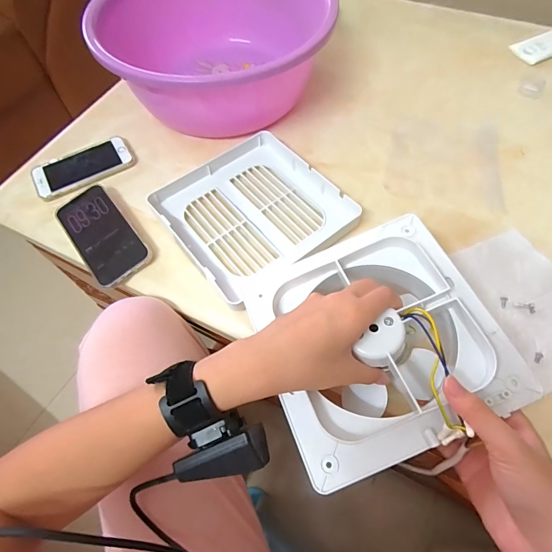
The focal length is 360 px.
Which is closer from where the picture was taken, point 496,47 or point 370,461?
point 370,461

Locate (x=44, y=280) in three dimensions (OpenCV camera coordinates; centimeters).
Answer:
(-75.3, 1.5, 117.8)

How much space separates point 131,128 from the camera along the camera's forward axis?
569 mm

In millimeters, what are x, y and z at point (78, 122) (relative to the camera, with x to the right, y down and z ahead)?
(-316, -247, 581)

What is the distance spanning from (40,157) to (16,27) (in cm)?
65.5

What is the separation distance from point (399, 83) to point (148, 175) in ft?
1.442

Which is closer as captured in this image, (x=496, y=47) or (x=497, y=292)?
(x=497, y=292)

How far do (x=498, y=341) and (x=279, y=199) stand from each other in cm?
30.0

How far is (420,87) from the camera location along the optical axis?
598mm

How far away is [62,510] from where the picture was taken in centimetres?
25.3

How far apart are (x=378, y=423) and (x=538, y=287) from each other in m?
0.267

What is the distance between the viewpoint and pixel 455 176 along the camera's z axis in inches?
19.55

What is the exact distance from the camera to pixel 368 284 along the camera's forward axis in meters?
0.311

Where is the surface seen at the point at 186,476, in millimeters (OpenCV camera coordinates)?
(-69, 154, 279)

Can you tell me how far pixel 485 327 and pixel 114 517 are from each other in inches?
15.76

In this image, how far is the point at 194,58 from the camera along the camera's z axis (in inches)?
24.45

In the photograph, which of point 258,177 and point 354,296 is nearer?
point 354,296

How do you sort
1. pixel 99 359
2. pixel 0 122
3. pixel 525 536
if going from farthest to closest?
pixel 0 122 → pixel 99 359 → pixel 525 536

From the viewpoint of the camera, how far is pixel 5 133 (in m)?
1.057

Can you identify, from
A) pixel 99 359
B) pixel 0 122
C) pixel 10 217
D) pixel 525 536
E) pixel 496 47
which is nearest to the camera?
pixel 525 536

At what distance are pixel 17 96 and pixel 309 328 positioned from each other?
1194 mm

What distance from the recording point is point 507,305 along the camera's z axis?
0.404 meters

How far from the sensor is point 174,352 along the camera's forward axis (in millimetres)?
413
